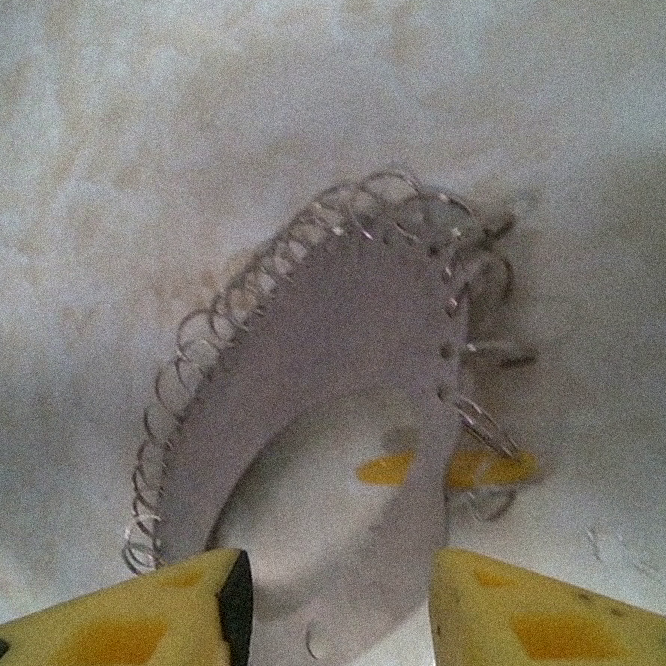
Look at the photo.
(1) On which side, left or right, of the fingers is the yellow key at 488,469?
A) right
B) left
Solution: A
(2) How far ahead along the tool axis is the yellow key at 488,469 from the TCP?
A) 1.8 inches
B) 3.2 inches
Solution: A
